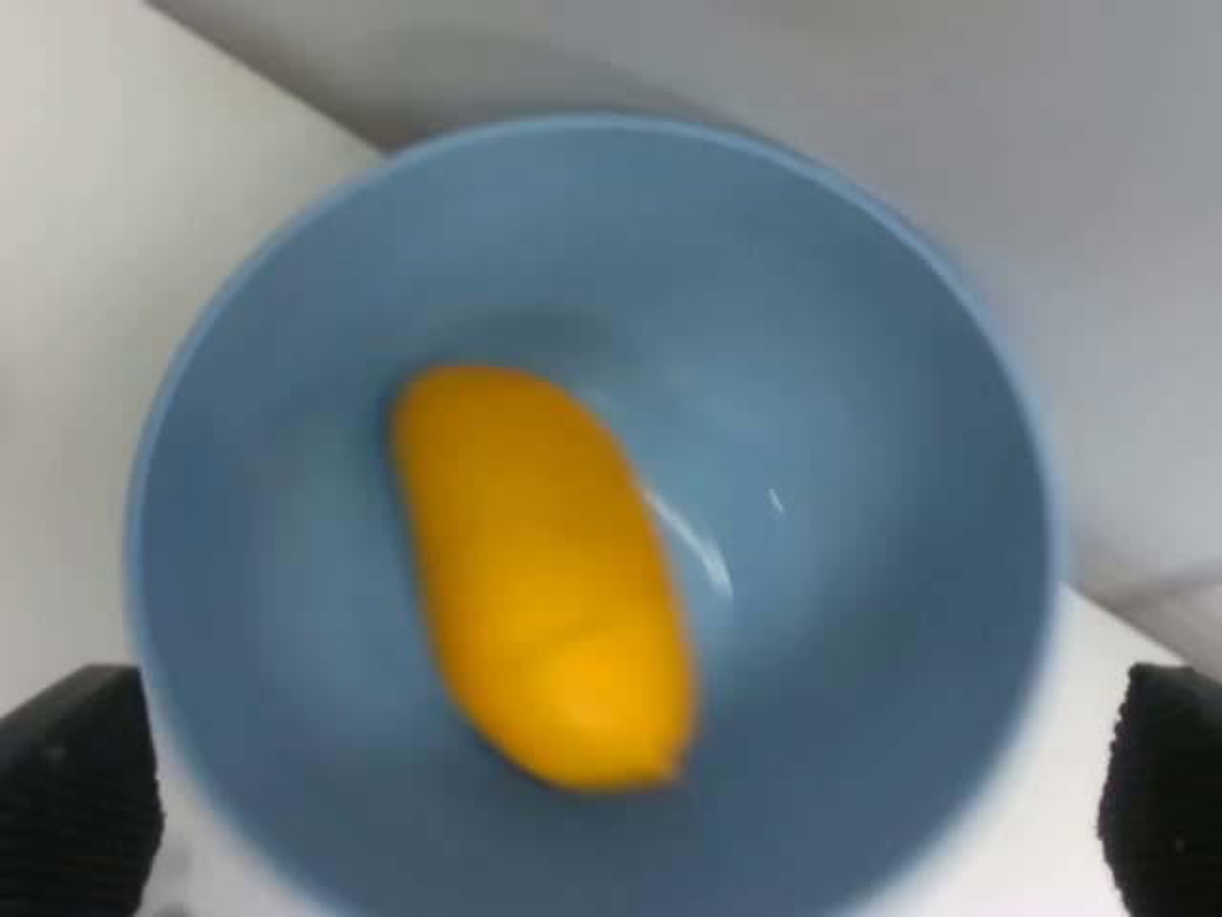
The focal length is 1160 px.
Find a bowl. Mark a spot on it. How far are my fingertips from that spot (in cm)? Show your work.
Where the fingertips would meet: pixel (639, 749), depth ≈ 12.0 cm
Bowl: pixel (791, 367), depth ≈ 30.2 cm
Ahead = object depth − fingertip depth = 30.2 − 12.0 = 18.2 cm
Right of the fingertips ≈ 4.3 cm
Down from the fingertips ≈ -5.4 cm
Distance = √(ahead² + right² + down²) = √(18.2² + 4.3² + (-5.4)²) = 19.5 cm
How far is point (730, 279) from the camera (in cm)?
29.6
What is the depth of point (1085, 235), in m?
0.253
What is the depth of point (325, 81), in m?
0.379
